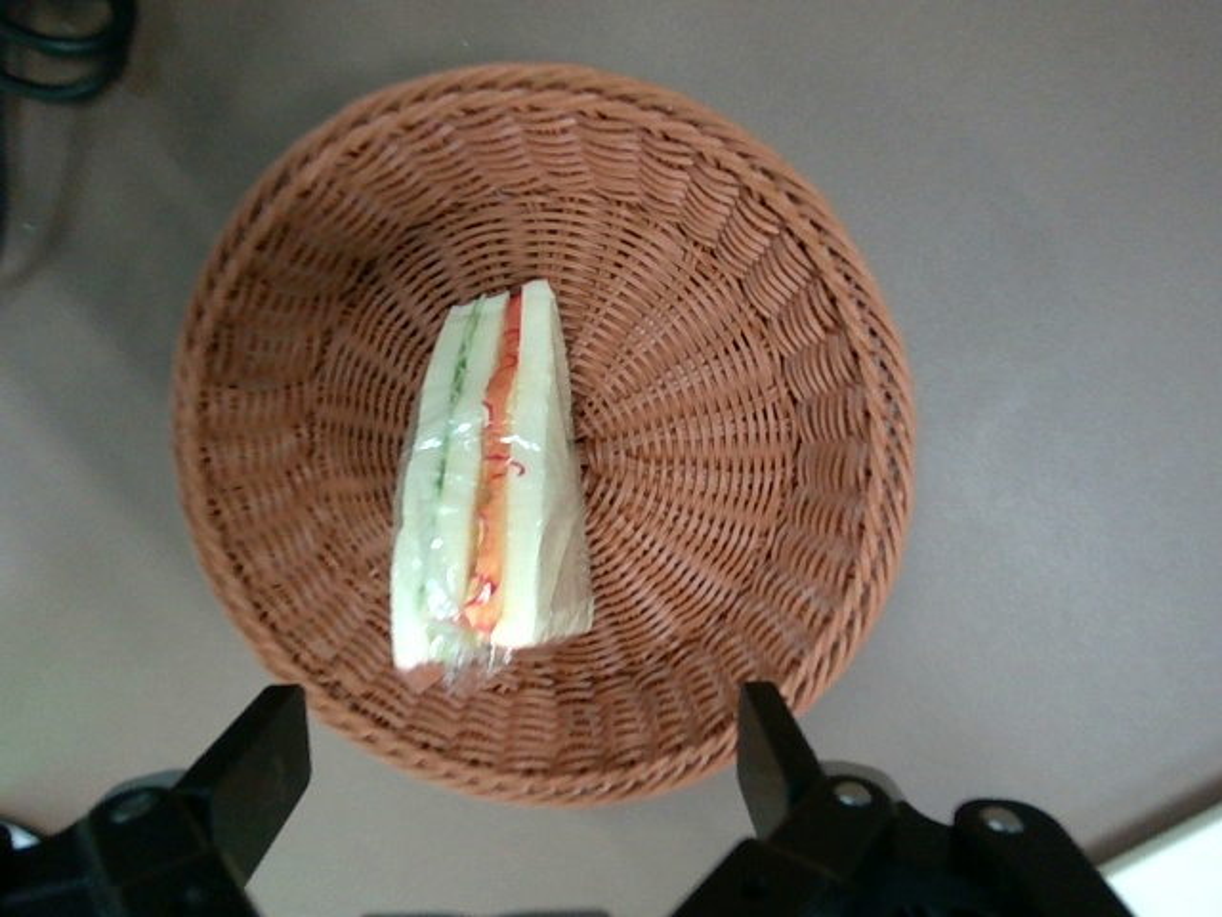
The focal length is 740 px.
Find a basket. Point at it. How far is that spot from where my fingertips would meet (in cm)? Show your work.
Where the fingertips would meet: pixel (561, 705), depth: about 16.3 cm
Basket: pixel (764, 383), depth: about 31.2 cm
Forward = object depth - fingertip depth = 31.2 - 16.3 = 14.9 cm
Right of the fingertips: about 7.4 cm
Down from the fingertips: about -8.8 cm
Total distance = sqrt(forward^2 + right^2 + down^2) = sqrt(14.9^2 + 7.4^2 + (-8.8)^2) = 18.8 cm
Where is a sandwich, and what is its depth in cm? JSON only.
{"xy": [487, 501], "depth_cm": 24.4}
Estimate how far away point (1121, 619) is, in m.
0.329
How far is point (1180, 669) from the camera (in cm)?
33.1
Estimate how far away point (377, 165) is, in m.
0.281
